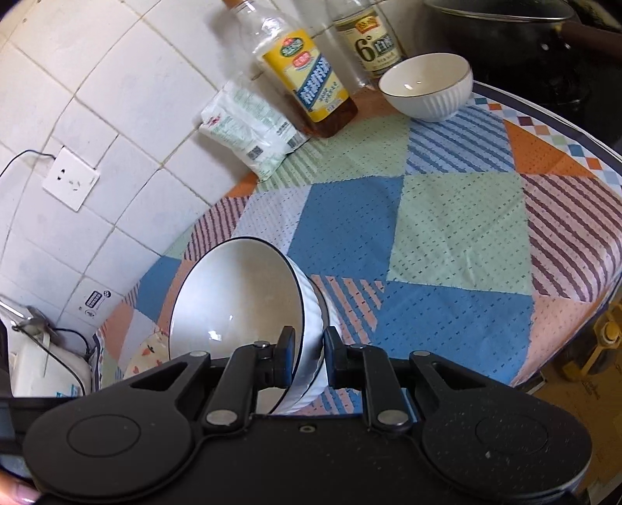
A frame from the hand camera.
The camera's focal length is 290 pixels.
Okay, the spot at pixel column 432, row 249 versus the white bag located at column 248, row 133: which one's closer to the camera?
The spot at pixel column 432, row 249
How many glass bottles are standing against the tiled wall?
Two bottles
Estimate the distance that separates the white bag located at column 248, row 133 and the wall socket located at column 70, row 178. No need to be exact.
32 cm
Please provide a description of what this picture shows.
A black gripper is positioned above a counter covered with a patchwork-patterned cloth, on which white bowls, bottles and a plastic packet stand beside a white tiled wall.
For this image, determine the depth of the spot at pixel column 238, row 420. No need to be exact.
6 cm
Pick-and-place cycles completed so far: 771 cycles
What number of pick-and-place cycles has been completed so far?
771 cycles
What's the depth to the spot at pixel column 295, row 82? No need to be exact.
32 cm
